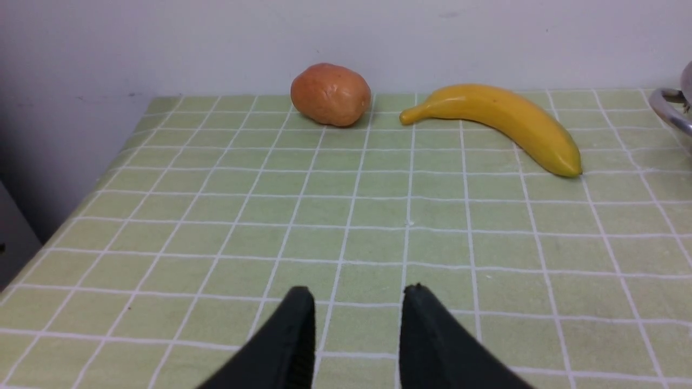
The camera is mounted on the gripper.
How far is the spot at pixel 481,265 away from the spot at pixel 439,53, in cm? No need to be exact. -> 27 centimetres.
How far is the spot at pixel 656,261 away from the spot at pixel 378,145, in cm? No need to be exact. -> 24 centimetres.
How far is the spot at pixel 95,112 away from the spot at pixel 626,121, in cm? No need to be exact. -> 59 centimetres.
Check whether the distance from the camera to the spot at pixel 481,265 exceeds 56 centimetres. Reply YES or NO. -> NO.
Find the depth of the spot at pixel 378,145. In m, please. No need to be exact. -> 0.46 metres.
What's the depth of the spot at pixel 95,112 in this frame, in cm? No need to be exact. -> 60 centimetres.
